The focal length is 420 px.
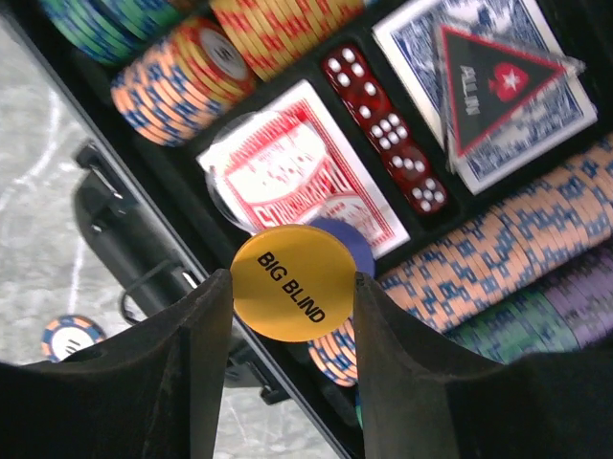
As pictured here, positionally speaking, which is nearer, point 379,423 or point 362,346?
point 379,423

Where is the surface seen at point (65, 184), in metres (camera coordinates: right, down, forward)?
(-0.137, -0.026, 0.236)

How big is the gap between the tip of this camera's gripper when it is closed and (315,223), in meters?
0.055

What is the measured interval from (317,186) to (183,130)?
2.63 inches

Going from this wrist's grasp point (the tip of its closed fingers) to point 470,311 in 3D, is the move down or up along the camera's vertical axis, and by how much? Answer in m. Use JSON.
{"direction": "down", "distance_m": 0.021}

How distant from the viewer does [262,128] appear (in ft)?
0.636

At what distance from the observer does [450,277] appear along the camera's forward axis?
0.191m

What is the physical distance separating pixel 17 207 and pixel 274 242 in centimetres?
18.7

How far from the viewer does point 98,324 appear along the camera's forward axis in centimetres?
25.6

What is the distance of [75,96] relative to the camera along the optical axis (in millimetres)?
175

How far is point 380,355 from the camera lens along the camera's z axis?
3.43 inches

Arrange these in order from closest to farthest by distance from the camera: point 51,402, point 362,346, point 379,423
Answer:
1. point 51,402
2. point 379,423
3. point 362,346

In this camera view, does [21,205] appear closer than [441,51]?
No

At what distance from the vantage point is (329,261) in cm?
14.3

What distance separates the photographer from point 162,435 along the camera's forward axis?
0.075m

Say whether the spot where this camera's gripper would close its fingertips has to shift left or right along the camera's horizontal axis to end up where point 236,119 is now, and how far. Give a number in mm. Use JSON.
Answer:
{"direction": "left", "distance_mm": 28}

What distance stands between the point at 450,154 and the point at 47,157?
21.7cm

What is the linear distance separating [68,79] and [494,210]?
200 mm

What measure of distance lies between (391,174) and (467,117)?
0.142ft

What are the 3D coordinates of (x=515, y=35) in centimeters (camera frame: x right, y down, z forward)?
(9.3, -8.6, 18.2)

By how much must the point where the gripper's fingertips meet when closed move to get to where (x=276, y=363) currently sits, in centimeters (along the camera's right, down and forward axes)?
(-1.0, 4.7, 5.0)

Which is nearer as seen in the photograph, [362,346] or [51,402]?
[51,402]

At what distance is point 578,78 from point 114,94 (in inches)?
8.17

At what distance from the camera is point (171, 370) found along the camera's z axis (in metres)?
0.079

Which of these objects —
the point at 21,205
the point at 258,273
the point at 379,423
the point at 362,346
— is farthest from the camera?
the point at 21,205

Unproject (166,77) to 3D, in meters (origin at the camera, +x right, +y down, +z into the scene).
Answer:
(-0.060, -0.065, 0.176)

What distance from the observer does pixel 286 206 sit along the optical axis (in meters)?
0.201
